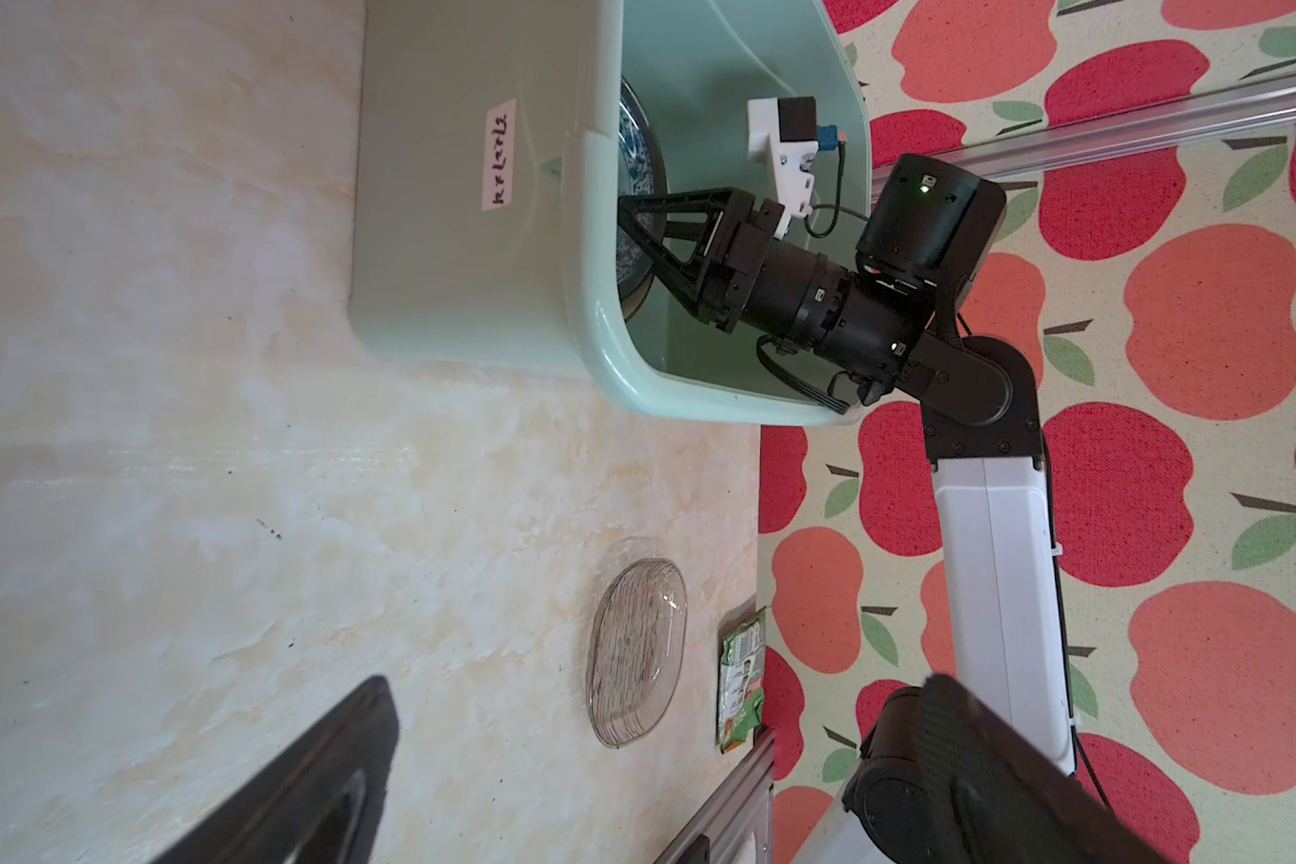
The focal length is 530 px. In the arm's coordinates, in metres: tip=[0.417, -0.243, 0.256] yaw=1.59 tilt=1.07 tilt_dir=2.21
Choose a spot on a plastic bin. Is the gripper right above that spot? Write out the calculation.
Plastic bin: at (524, 14)
Where the gripper would land: (181, 546)
Offset right in the image ≈ 0.052 m
Offset up in the image ≈ 0.191 m
Image right, in the arm's axes = (cos(yaw), sin(yaw)) = (cos(1.59), sin(1.59)) = (-0.019, 1.000)
Image up, in the arm's axes = (-sin(yaw), cos(yaw)) = (-1.000, -0.019)
Move = offset right × image right + offset up × image up = 0.052 × (-0.019, 1.000) + 0.191 × (-1.000, -0.019) = (-0.192, 0.048) m
Goal = tip + move = (0.417, -0.243) + (-0.192, 0.048) = (0.225, -0.195) m
Distance to move = √((-0.192)² + 0.048²) = 0.198 m
Lined up (within 0.02 m)? 0.198 ≥ 0.02, so no
